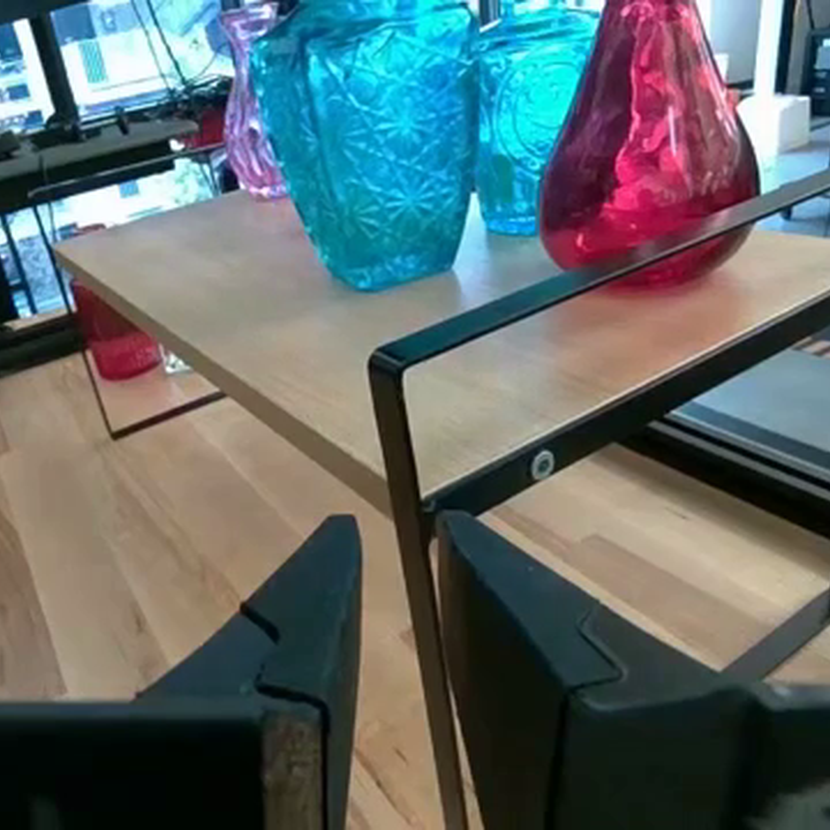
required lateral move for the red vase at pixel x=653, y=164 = right
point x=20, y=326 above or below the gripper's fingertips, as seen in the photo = above
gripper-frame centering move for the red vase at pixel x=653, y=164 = right 8.8 cm and up 4.7 cm
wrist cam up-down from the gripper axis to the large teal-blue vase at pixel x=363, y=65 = up 7.8 cm
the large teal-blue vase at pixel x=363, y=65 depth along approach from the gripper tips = 18.5 cm
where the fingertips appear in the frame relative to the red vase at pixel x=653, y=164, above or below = below
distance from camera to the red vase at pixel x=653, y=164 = 22.7 cm
